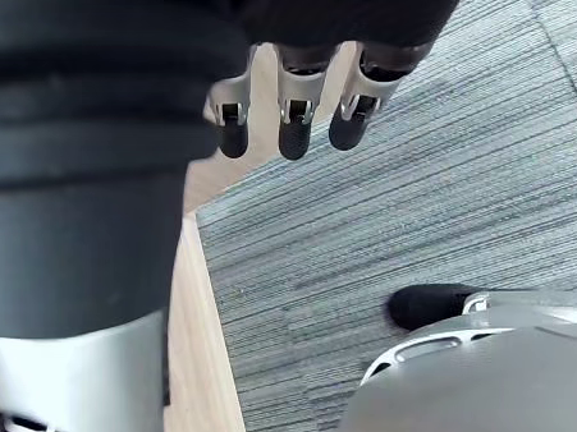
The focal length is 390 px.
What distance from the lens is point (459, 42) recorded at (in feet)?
2.076

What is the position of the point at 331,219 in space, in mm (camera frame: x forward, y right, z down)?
(638, 68, 6)

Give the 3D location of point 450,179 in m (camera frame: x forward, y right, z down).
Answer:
(0.598, 0.231, -0.051)

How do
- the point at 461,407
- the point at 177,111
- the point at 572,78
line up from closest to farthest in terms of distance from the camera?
1. the point at 177,111
2. the point at 461,407
3. the point at 572,78

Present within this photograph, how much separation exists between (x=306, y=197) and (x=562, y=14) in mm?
430

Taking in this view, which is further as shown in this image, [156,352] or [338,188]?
[338,188]

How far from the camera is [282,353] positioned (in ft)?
2.028

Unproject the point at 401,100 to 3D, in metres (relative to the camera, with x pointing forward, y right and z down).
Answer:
(0.641, 0.171, -0.178)

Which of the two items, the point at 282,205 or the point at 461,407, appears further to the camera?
the point at 282,205

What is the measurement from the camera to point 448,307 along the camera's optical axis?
1.797ft

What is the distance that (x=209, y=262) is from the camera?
27.08 inches

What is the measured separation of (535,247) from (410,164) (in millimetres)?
196

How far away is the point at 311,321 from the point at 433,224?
0.232m

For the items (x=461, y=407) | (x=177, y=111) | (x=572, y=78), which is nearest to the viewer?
(x=177, y=111)

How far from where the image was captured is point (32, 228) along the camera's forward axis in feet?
0.158

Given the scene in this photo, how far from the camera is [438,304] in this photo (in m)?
0.554

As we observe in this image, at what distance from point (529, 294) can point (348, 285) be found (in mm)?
227

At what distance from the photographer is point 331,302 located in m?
0.612

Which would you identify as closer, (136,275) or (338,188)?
(136,275)

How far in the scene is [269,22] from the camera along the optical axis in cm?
7.2

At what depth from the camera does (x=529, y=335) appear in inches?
8.28

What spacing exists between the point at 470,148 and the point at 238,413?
1.753 ft
